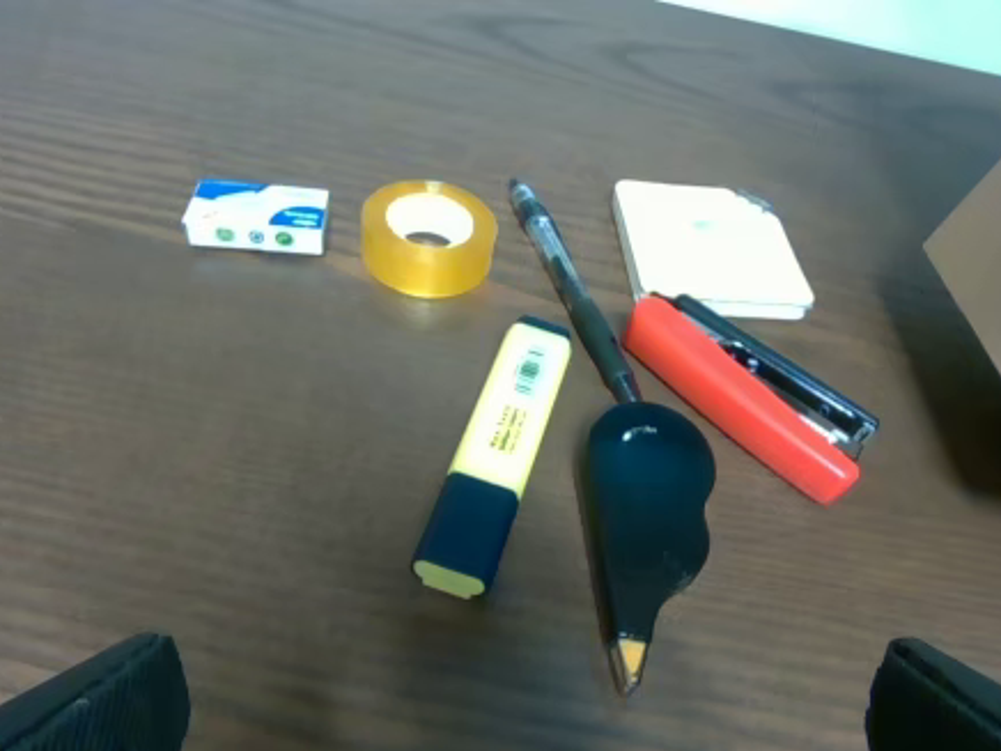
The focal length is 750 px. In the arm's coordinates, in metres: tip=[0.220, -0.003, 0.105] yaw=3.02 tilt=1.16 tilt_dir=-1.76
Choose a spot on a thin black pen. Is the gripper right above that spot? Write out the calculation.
Thin black pen: pixel (559, 272)
Where the gripper would land: below the picture
Gap right in the picture ~ 0.033 m
Gap up in the picture ~ 0.214 m
Picture right, in the arm's axes = (cos(yaw), sin(yaw)) = (cos(3.02), sin(3.02)) = (-0.993, 0.121)
Picture up, in the arm's axes = (-sin(yaw), cos(yaw)) = (-0.121, -0.993)
Move = gap right * picture right + gap up * picture up = 0.033 * (-0.993, 0.121) + 0.214 * (-0.121, -0.993) = (-0.059, -0.209) m
New position = tip + move = (0.220, -0.003) + (-0.059, -0.209) = (0.161, -0.212) m
Distance to move = sqrt((-0.059)**2 + (-0.209)**2) = 0.217 m
Lined up (within 0.02 m)? 0.217 >= 0.02, so no
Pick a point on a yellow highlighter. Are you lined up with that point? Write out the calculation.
Yellow highlighter: pixel (497, 455)
Where the gripper would land: below the picture
Gap right in the picture ~ 0.009 m
Gap up in the picture ~ 0.109 m
Picture right, in the arm's axes = (cos(yaw), sin(yaw)) = (cos(3.02), sin(3.02)) = (-0.993, 0.121)
Picture up, in the arm's axes = (-sin(yaw), cos(yaw)) = (-0.121, -0.993)
Move = gap right * picture right + gap up * picture up = 0.009 * (-0.993, 0.121) + 0.109 * (-0.121, -0.993) = (-0.022, -0.107) m
New position = tip + move = (0.220, -0.003) + (-0.022, -0.107) = (0.198, -0.110) m
Distance to move = sqrt((-0.022)**2 + (-0.107)**2) = 0.109 m
Lined up (within 0.02 m)? 0.109 >= 0.02, so no
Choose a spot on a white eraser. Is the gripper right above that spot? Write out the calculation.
White eraser: pixel (260, 217)
Where the gripper would land: below the picture
Gap right in the picture ~ -0.089 m
Gap up in the picture ~ 0.212 m
Picture right, in the arm's axes = (cos(yaw), sin(yaw)) = (cos(3.02), sin(3.02)) = (-0.993, 0.121)
Picture up, in the arm's axes = (-sin(yaw), cos(yaw)) = (-0.121, -0.993)
Move = gap right * picture right + gap up * picture up = -0.089 * (-0.993, 0.121) + 0.212 * (-0.121, -0.993) = (0.063, -0.221) m
New position = tip + move = (0.220, -0.003) + (0.063, -0.221) = (0.283, -0.224) m
Distance to move = sqrt(0.063**2 + (-0.221)**2) = 0.230 m
Lined up (within 0.02 m)? 0.230 >= 0.02, so no
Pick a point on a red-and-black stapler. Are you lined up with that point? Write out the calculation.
Red-and-black stapler: pixel (747, 396)
Where the gripper would land: below the picture
Gap right in the picture ~ 0.100 m
Gap up in the picture ~ 0.146 m
Picture right, in the arm's axes = (cos(yaw), sin(yaw)) = (cos(3.02), sin(3.02)) = (-0.993, 0.121)
Picture up, in the arm's axes = (-sin(yaw), cos(yaw)) = (-0.121, -0.993)
Move = gap right * picture right + gap up * picture up = 0.100 * (-0.993, 0.121) + 0.146 * (-0.121, -0.993) = (-0.117, -0.133) m
New position = tip + move = (0.220, -0.003) + (-0.117, -0.133) = (0.103, -0.136) m
Distance to move = sqrt((-0.117)**2 + (-0.133)**2) = 0.177 m
Lined up (within 0.02 m)? 0.177 >= 0.02, so no
